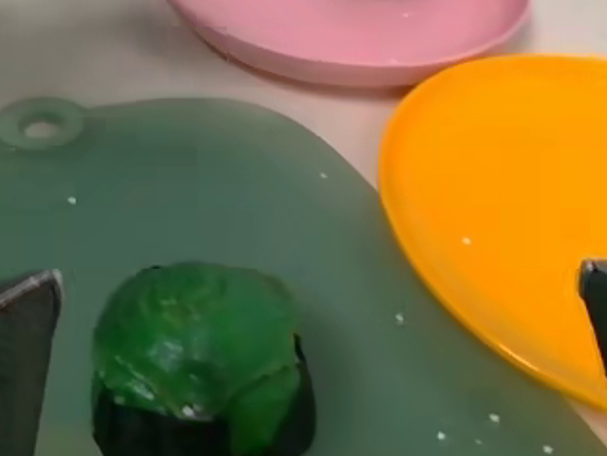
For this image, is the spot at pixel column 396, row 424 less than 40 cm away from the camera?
yep
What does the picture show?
It shows a close view of a glossy green and black lump on a green board, with parts of a pink dish and a yellow-orange plate nearby and gripper tips at the sides.
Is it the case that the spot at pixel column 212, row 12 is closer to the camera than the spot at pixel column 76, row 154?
nope
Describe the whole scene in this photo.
A rounded, shiny green object with a dark lower part sits on a dull green board that has a small loop with a hole at one edge. A yellow-orange plate lies to the right and a pink dish is at the top, all on a pale surface. Small white specks are scattered about, and the dark tips of a gripper show at the left and right edges.
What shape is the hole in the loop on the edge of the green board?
Oval
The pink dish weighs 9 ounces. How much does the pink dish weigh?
9 ounces
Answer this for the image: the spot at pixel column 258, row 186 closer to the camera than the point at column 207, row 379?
nope
